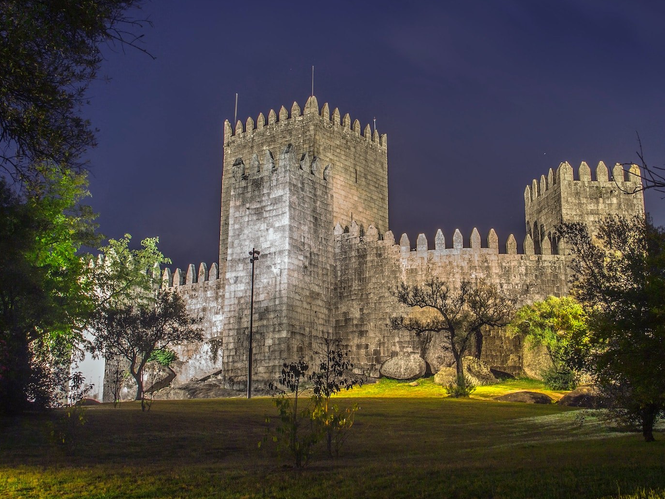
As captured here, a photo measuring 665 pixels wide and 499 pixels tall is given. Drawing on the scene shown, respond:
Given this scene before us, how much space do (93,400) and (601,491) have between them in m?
33.2

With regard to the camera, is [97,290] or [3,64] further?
[97,290]

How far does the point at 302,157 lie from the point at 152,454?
24.5 m

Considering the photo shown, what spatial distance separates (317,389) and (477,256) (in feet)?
76.2

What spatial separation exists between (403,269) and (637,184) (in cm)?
1292

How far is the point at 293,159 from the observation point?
37185 millimetres

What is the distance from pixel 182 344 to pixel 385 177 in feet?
52.2

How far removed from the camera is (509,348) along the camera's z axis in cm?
3706

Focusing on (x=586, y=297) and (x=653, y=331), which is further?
(x=586, y=297)

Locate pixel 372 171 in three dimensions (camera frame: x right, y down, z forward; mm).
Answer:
(2494, -4876, 46886)

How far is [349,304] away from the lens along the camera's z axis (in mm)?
37721

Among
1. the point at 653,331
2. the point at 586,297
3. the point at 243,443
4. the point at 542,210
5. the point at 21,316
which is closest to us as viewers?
the point at 653,331

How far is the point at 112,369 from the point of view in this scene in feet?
157

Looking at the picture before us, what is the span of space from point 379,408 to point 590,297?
9.34 meters

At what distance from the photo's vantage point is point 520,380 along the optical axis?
1410 inches

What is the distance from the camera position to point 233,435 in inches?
721

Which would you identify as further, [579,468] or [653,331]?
[579,468]

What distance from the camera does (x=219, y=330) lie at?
4164 cm

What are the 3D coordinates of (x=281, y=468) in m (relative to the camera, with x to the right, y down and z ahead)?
(-0.81, 3.57, 12.54)

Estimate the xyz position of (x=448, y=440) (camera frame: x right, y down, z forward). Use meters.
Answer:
(2.67, 4.38, 17.27)

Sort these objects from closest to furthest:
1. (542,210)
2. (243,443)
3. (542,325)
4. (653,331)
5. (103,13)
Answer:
(653,331) < (103,13) < (243,443) < (542,325) < (542,210)

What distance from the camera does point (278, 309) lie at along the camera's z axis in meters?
35.0

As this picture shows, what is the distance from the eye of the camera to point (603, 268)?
114 ft
